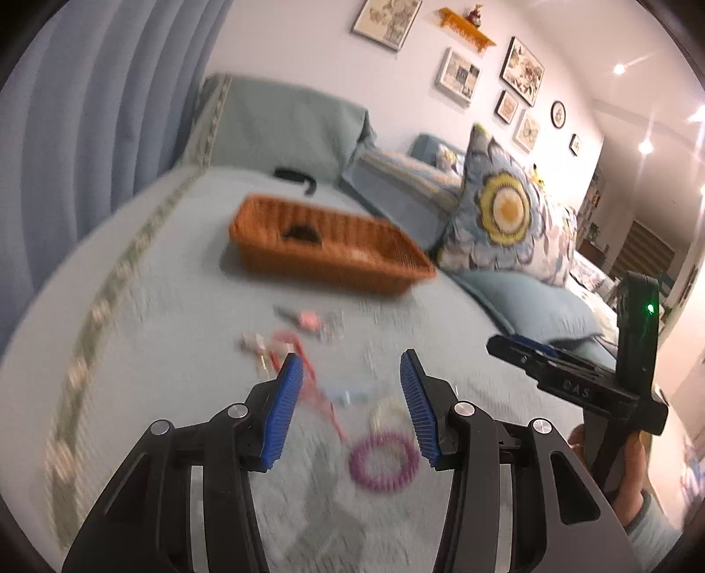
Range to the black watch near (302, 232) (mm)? 375
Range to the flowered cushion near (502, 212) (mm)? 549
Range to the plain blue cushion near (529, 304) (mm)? 497
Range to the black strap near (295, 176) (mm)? 1032
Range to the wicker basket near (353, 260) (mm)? 327
